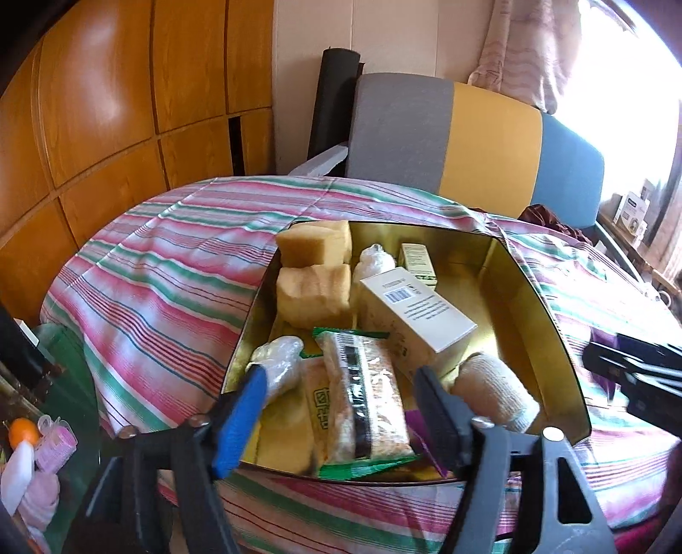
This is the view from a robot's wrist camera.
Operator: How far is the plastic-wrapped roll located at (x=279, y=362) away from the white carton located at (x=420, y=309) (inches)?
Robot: 4.5
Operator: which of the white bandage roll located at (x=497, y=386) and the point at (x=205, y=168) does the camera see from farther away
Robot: point at (x=205, y=168)
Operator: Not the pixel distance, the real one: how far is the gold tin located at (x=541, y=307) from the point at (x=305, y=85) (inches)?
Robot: 54.4
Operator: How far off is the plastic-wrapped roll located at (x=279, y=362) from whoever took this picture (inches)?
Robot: 7.1
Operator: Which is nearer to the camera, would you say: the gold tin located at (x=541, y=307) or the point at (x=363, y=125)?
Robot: gold tin located at (x=541, y=307)
